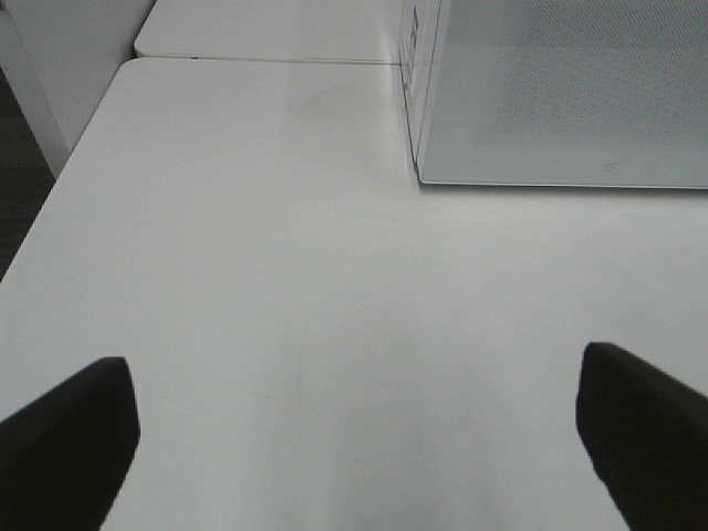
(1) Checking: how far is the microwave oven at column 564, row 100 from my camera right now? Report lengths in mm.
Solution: Roughly 461 mm
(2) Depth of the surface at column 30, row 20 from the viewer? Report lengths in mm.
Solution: Roughly 479 mm
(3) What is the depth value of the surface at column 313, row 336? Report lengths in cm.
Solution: Roughly 41.9 cm
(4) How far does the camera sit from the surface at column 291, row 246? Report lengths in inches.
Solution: Roughly 19.0 in
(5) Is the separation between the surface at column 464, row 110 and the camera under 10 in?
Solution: No
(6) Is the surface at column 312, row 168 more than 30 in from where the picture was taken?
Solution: No
